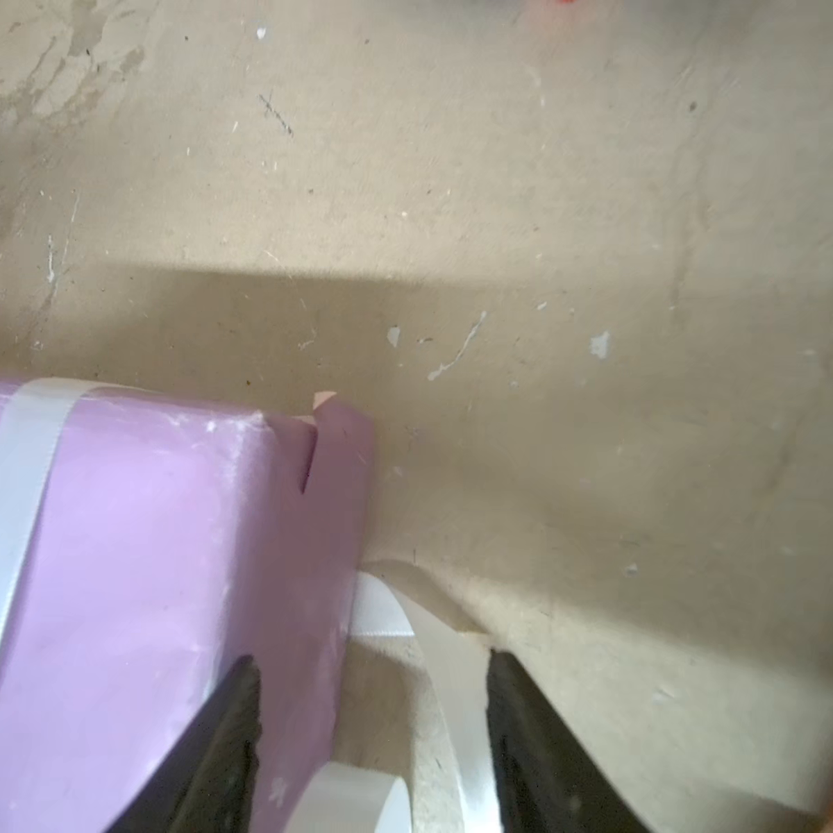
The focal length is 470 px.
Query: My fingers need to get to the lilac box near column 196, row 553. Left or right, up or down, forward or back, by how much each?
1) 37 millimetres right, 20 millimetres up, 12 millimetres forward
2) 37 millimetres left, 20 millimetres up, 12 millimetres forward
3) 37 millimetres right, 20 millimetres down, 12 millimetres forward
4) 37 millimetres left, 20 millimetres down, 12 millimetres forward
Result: 2
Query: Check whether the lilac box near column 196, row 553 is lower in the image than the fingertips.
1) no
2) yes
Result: 1
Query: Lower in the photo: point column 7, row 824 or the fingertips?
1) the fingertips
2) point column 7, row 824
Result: 2
